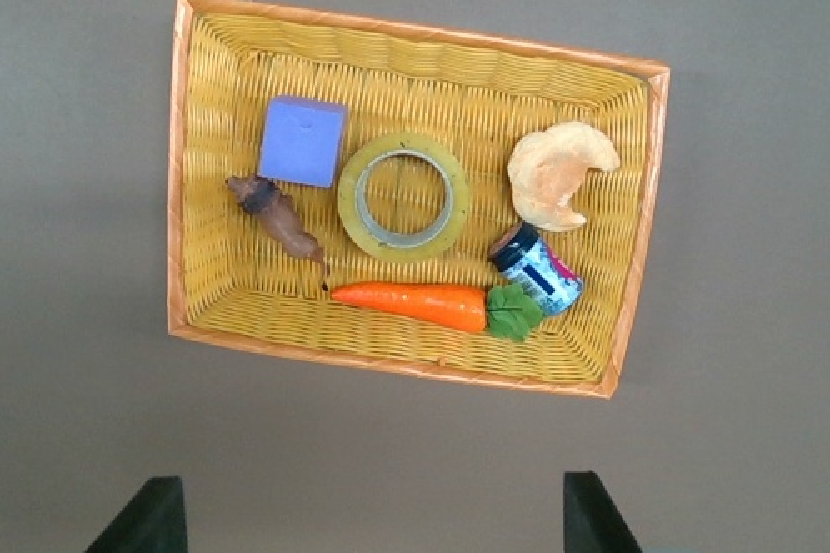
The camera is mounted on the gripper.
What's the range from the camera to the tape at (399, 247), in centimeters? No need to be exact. 57 centimeters.
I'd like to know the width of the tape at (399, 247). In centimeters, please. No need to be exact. 11 centimeters.
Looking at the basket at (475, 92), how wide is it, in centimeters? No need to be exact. 40 centimeters.
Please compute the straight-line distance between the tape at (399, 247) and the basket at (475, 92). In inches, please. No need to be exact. 6 inches.
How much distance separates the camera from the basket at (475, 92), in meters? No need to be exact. 0.57 meters.
